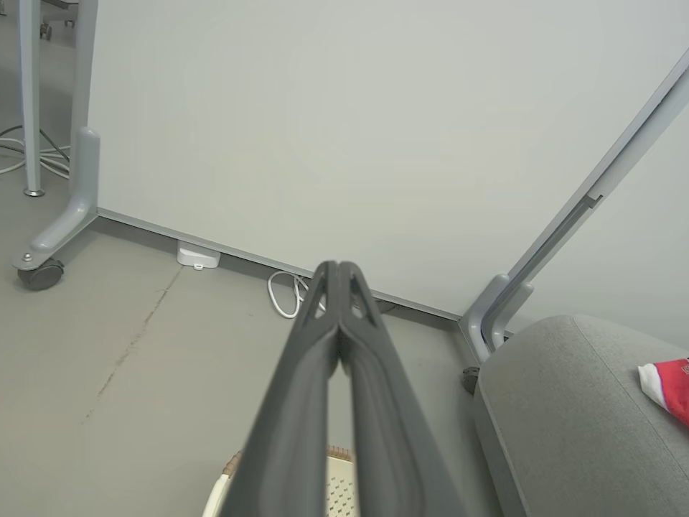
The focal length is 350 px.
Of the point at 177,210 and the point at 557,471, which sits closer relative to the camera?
the point at 557,471

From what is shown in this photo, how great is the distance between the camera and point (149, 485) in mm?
469

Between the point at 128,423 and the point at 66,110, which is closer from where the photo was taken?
the point at 128,423

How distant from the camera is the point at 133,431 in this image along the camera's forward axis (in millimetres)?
510

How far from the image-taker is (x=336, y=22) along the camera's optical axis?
0.557 metres

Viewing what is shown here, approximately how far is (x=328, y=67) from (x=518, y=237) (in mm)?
565

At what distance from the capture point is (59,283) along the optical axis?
0.647 meters

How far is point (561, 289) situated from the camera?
91.4 cm

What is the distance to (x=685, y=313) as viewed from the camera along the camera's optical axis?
0.979 m

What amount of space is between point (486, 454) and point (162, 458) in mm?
556

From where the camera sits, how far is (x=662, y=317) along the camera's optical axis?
98.4cm

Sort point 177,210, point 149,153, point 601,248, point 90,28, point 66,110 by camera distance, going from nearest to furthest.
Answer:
point 90,28
point 149,153
point 177,210
point 601,248
point 66,110

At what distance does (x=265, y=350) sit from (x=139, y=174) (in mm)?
435

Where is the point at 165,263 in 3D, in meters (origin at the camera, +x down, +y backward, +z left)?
(0.011, -0.796, 0.405)

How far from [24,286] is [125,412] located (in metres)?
0.317

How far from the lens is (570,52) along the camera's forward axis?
589mm

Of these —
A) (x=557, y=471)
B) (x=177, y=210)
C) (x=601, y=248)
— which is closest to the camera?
(x=557, y=471)

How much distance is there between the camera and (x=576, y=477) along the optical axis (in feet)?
1.519

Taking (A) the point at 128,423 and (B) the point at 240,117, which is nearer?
(A) the point at 128,423

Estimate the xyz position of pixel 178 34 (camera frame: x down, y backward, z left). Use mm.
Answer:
(-371, -559, 274)

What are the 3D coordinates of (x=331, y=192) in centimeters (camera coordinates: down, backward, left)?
(-13.8, -73.2, 2.6)

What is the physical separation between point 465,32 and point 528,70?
0.138m

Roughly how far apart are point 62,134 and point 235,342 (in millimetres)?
935
